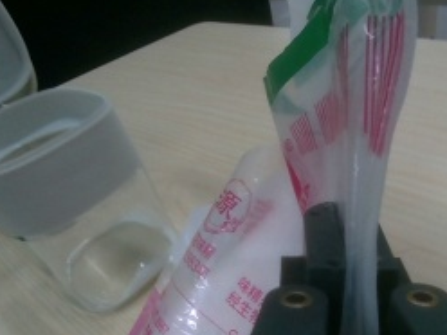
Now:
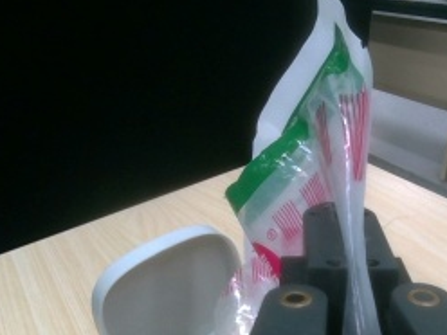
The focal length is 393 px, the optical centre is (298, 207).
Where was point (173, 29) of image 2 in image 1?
out of view
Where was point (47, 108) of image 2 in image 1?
out of view
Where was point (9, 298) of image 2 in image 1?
out of view
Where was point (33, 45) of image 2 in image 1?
out of view
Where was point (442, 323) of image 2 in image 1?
on the gripper
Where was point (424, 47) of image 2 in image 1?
out of view
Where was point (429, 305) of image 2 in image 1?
on the gripper
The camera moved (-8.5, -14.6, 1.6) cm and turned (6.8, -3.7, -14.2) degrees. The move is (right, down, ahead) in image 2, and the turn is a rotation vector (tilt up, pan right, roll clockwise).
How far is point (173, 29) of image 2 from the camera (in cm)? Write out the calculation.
Match in image 1: out of view, so can't triangulate
Depth ≈ 65.8 cm
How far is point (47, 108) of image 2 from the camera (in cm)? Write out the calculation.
Match in image 1: out of view, so can't triangulate
Depth ≈ 59.7 cm
